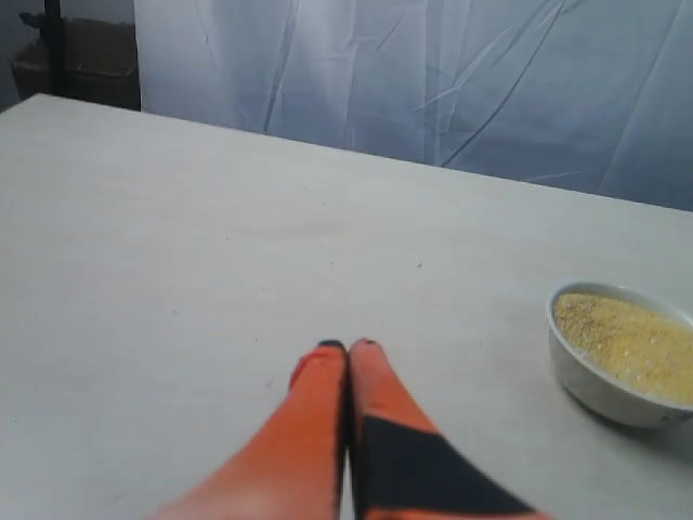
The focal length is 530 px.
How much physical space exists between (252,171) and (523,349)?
34.8cm

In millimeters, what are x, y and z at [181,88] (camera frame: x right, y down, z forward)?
(-234, -212, 772)

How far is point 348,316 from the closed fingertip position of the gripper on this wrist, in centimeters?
30.4

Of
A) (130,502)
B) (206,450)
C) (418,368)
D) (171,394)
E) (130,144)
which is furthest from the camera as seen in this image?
(130,144)

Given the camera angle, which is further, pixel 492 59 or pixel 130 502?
pixel 492 59

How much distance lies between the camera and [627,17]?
0.687m

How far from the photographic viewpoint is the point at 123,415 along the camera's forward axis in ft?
1.058

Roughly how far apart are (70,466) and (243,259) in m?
0.211

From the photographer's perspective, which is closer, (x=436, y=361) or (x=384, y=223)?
(x=436, y=361)

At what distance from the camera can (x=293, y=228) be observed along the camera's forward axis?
0.521 metres

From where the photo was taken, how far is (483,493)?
0.065 metres

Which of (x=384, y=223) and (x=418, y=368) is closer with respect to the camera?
(x=418, y=368)

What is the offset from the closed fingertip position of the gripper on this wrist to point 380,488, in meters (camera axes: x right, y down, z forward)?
(0.003, -0.001, -0.054)

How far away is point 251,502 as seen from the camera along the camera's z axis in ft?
0.200

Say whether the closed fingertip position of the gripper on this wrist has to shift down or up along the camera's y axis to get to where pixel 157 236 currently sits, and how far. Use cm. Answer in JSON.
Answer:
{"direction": "up", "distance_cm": 3.1}

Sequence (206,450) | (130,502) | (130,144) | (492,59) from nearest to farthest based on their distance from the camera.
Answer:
(130,502) < (206,450) < (130,144) < (492,59)

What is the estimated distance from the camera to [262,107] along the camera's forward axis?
78.1 centimetres

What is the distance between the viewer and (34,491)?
277 millimetres

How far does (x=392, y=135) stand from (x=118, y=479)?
604 millimetres

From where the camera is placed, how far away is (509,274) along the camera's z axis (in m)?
0.508

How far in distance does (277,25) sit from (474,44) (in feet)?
0.867

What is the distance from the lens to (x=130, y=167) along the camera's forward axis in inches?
22.60

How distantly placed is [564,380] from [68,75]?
754mm

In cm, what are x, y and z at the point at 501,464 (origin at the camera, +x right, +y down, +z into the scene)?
(9.7, 14.0, 33.1)

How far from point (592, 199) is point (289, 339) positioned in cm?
46.8

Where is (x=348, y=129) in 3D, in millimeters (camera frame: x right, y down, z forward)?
(6, -157, 789)

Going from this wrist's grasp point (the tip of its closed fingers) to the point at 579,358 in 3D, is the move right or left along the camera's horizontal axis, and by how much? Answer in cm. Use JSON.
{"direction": "right", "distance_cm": 14.8}
